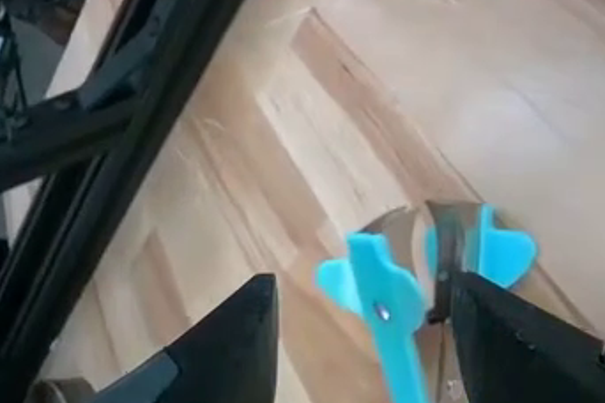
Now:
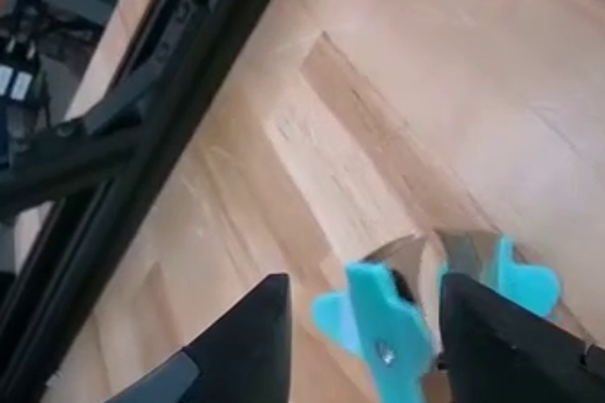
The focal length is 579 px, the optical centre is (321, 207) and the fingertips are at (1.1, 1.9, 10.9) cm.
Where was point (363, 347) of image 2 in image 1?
[362, 308]
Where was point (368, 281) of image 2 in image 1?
[367, 250]
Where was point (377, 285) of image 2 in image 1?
[375, 253]
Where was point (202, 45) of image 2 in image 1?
[191, 18]
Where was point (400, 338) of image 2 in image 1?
[396, 298]
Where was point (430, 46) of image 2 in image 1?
[417, 27]
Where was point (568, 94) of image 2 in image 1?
[548, 77]
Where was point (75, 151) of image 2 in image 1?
[71, 124]
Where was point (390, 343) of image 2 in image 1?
[387, 303]
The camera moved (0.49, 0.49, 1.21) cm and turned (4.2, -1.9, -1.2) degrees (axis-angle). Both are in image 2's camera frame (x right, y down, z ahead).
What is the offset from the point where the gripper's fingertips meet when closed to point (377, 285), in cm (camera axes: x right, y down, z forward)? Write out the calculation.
Match in image 1: (375, 253)
Lens distortion: small
With the camera's turn undone = (375, 253) rotated by (-4.2, 1.9, 1.2) degrees = (394, 298)
Disparity in x = 394 - 377 = 17 px
Pixels from centre = 394 - 321 = 73 px
Depth = (focal length × move right - pixels from centre × move ahead) / disparity = (579 × 0.49 - 73 × 1.21) / 17 = (283.71 - 88.33) / 17 = 195.38 / 17 = 11.5 cm
Right of the camera = (x - centre x) × depth / focal length = (377 - 321) × 11.5 / 579 = 1.1 cm
Down from the camera = (y - centre y) × depth / focal length = (285 - 207) × 11.5 / 579 = 1.5 cm
From the fingertips = (right, down, depth) - fingertips = (1.1, 1.5, 11.5) - (1.1, 1.9, 10.9) = (0.0, -0.4, 0.6) cm
If I closed now, would that point be between the fingertips? maybe
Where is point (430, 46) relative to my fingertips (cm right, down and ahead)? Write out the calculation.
Match in image 1: (417, 27)
Lens distortion: small
With the camera's turn undone = (417, 27) rotated by (-4.2, 1.9, 1.2) degrees = (438, 74)
Disparity in y = 74 - 46 = 28 px
Pixels from centre = 74 - 207 = -133 px
Depth = (focal length × move down - pixels from centre × move ahead) / disparity = (579 × 0.49 - (-133) × 1.21) / 28 = (283.71 - (-160.93)) / 28 = 444.64 / 28 = 15.9 cm
Right of the camera = (x - centre x) × depth / focal length = (430 - 321) × 15.9 / 579 = 3.0 cm
Down from the camera = (y - centre y) × depth / focal length = (46 - 207) × 15.9 / 579 = -4.4 cm
From the fingertips = (right, down, depth) - fingertips = (3.0, -4.4, 15.9) - (1.1, 1.9, 10.9) = (1.9, -6.3, 5.0) cm
If I closed now, would that point be between the fingertips? no
